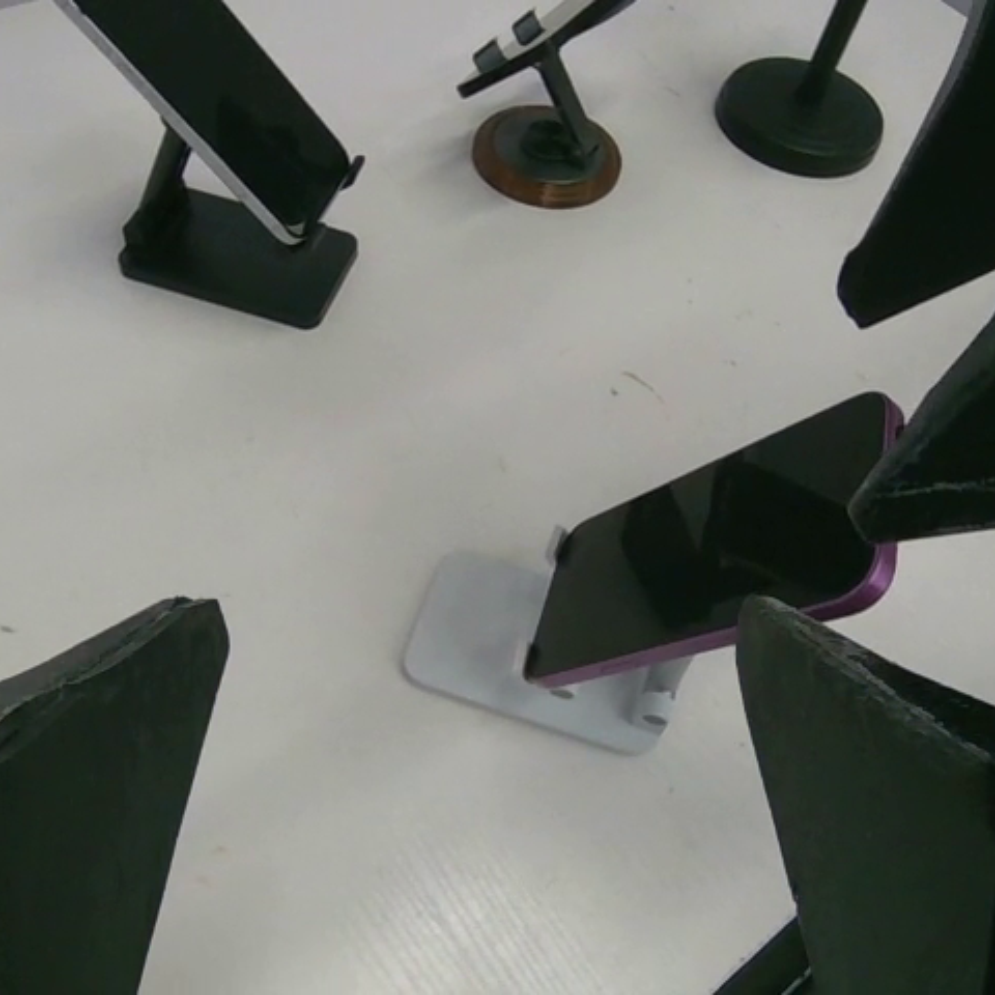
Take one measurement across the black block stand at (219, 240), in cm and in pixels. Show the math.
Actual size ≈ 11.2 cm
Edge pixels: (144, 201), (333, 300)
Apparent size = sqrt((333 - 144)^2 + (300 - 201)^2) = 213 px
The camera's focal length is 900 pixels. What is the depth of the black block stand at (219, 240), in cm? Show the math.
Depth = focal length * actual size / apparent size = 900 * 11.2 / 213 = 47.3 cm
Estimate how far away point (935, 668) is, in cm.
40.5
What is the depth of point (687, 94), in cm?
61.8
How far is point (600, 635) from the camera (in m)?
0.305
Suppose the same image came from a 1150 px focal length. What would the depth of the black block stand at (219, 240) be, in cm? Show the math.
Depth = focal length * actual size / apparent size = 1150 * 11.2 / 213 = 60.5 cm
